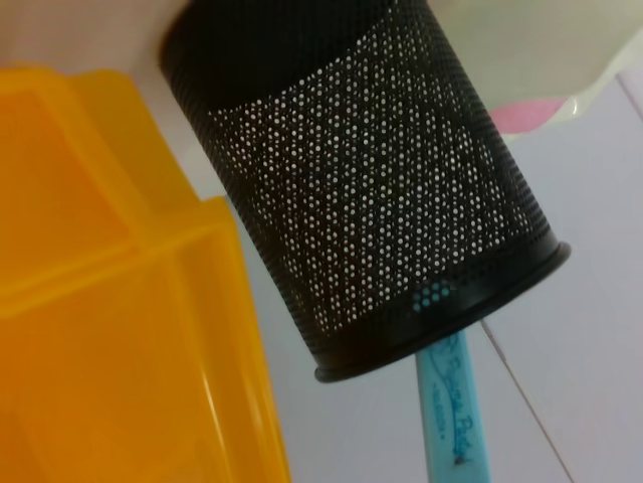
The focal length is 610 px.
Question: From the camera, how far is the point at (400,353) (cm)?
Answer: About 14.9cm

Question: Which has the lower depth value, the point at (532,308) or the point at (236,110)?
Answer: The point at (236,110)

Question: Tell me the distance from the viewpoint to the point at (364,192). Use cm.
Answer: About 14.9cm

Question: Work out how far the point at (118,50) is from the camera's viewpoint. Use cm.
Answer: About 16.0cm

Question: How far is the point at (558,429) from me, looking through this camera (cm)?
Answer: About 49.1cm

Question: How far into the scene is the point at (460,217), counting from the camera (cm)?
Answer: About 15.1cm

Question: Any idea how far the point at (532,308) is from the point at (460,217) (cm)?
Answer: About 40.8cm

